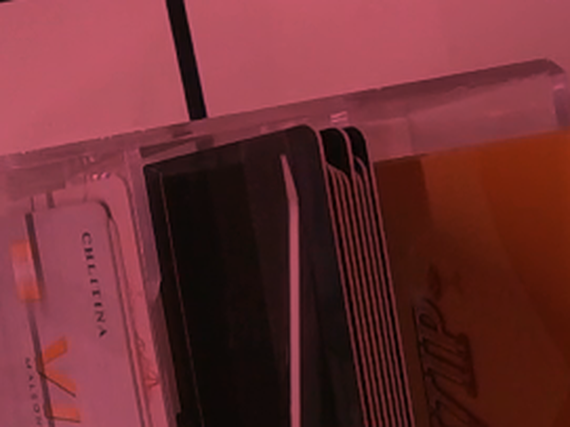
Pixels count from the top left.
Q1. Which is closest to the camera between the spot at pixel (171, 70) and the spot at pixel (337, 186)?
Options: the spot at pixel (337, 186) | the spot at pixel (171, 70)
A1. the spot at pixel (337, 186)

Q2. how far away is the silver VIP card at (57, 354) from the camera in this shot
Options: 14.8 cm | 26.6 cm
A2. 14.8 cm

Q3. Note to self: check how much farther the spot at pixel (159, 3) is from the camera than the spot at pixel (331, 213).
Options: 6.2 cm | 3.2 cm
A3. 6.2 cm

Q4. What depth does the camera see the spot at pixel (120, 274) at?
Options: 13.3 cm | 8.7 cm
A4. 13.3 cm

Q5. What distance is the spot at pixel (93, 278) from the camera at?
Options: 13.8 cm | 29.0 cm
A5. 13.8 cm

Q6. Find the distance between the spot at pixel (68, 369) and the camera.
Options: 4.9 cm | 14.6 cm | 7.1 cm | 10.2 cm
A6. 14.6 cm

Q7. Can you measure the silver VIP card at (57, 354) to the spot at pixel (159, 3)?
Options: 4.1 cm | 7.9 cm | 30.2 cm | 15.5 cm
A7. 7.9 cm

